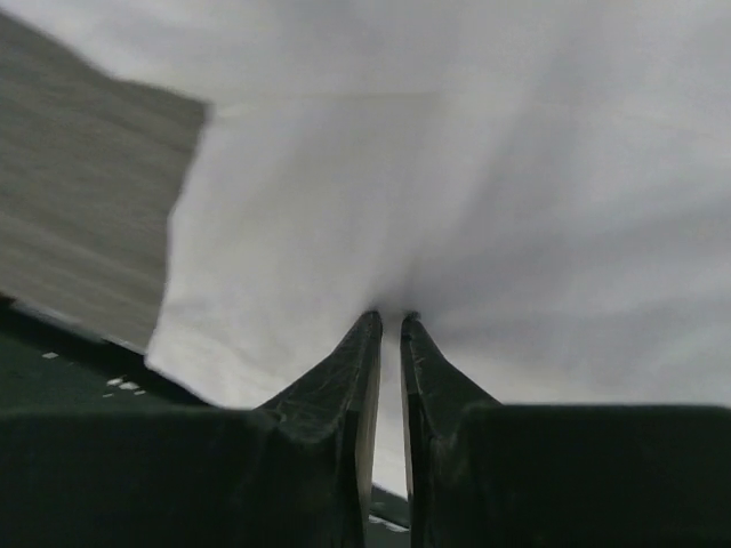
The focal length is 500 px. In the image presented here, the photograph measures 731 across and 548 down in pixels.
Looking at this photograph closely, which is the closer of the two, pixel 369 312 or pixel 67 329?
pixel 369 312

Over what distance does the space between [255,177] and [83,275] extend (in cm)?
7.1

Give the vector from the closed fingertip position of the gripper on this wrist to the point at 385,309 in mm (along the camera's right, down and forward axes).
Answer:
(-1, -6, 4)

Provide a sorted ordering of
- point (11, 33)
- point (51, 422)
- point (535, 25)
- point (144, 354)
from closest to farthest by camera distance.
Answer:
1. point (51, 422)
2. point (535, 25)
3. point (11, 33)
4. point (144, 354)

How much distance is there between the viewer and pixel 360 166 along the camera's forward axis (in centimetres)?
13.5

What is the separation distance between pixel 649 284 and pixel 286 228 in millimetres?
107

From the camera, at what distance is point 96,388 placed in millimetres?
185

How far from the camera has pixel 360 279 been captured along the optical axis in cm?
15.0

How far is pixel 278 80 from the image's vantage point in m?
0.128

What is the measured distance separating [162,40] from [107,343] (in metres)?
0.103

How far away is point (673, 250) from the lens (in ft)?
0.431

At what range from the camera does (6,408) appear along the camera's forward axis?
19.5cm

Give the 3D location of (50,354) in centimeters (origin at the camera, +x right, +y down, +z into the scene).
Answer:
(-11.1, 2.9, 18.2)

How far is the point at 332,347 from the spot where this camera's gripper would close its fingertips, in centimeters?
2.2

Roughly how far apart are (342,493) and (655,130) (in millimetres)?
114

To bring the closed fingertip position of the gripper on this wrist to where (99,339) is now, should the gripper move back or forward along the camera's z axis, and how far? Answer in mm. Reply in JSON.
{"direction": "forward", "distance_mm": 28}

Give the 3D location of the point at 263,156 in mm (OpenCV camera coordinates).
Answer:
(-28, -32, 138)

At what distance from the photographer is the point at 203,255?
154 mm

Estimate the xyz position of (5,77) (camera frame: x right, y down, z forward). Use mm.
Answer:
(-99, -54, 141)

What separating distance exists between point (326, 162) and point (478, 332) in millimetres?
68

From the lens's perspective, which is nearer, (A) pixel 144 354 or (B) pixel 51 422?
(B) pixel 51 422

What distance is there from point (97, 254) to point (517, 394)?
142 mm

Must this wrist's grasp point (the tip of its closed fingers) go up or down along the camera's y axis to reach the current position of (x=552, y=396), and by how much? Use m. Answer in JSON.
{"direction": "down", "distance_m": 0.023}

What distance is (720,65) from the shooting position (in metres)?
0.111

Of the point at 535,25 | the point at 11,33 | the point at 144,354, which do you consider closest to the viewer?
the point at 535,25

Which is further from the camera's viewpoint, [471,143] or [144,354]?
[144,354]

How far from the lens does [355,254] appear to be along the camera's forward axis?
0.482ft
